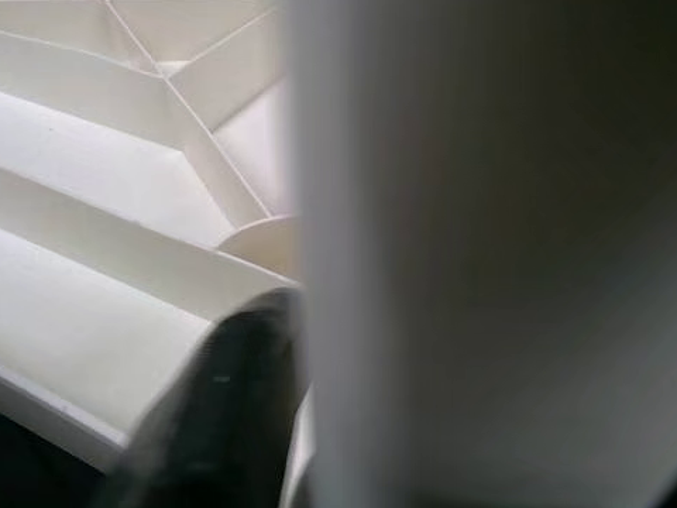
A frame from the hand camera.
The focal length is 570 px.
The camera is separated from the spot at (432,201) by 6.2 cm.
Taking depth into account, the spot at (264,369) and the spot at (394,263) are 2.0 cm apart.
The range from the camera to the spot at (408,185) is 6.5 cm.
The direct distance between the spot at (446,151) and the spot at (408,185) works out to 0.7 cm.
